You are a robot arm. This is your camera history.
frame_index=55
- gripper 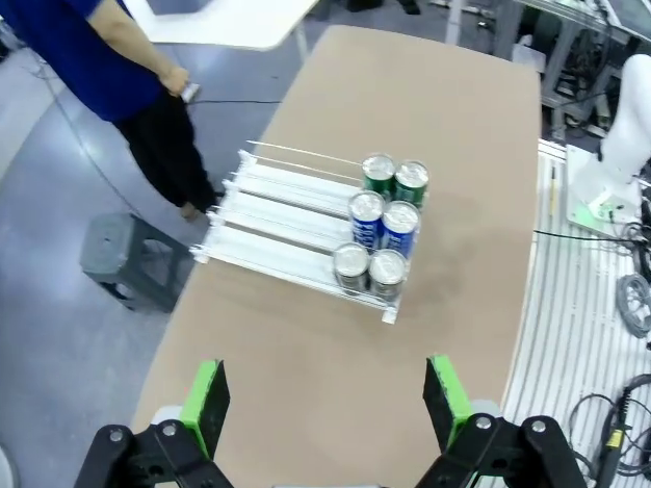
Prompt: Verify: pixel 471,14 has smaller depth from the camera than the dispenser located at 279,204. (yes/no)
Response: no

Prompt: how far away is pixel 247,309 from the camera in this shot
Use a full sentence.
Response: The distance from the camera to pixel 247,309 comes out to 64.4 cm.

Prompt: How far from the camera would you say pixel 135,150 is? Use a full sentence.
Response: The z-distance from the camera to pixel 135,150 is 129.1 cm.

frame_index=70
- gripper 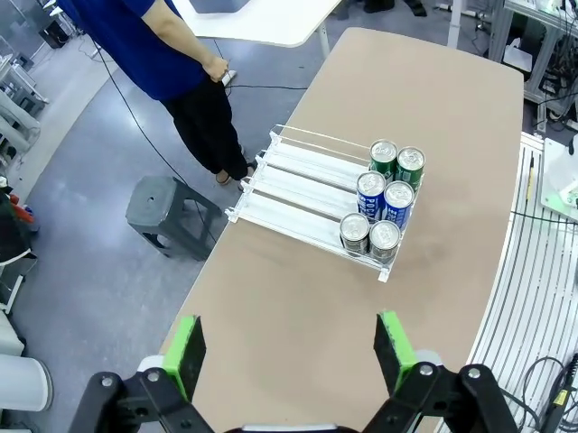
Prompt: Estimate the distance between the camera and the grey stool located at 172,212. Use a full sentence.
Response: The image puts the grey stool located at 172,212 at a depth of 141.8 cm.

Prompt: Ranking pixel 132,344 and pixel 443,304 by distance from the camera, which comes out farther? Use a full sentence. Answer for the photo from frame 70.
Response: Between pixel 443,304 and pixel 132,344, the one that lies farther from the camera is pixel 132,344.

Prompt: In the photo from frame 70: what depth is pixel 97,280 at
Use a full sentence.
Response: In camera coordinates, pixel 97,280 has a depth of 182.0 cm.

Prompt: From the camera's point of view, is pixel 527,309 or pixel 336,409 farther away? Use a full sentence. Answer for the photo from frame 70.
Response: As for pixel 336,409 and pixel 527,309, the farther away is pixel 527,309.

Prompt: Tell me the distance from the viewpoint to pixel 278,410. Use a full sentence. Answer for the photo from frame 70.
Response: Measured from the camera, pixel 278,410 is 56.6 cm away.

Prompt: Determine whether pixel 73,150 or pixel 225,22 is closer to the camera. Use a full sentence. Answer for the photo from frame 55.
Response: From the camera's viewpoint, the closer of pixel 73,150 and pixel 225,22 is pixel 225,22.

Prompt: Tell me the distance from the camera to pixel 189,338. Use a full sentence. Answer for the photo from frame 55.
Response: Pixel 189,338 lies at roughly 63.4 cm from the camera.

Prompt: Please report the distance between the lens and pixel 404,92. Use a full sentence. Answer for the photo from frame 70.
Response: Pixel 404,92 appears at a camera distance of 78.8 cm.

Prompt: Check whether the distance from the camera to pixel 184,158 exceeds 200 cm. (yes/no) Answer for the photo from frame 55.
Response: no

